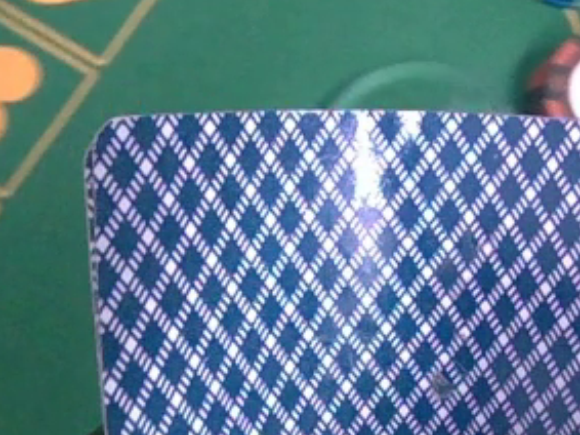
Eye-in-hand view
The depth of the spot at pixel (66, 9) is twenty-four centimetres.
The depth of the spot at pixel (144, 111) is twenty-three centimetres.
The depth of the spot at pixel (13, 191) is twenty-three centimetres.
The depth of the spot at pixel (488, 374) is eight centimetres.
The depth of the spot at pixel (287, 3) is twenty-four centimetres.
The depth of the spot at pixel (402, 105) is twenty-three centimetres.
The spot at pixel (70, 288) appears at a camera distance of twenty-three centimetres.
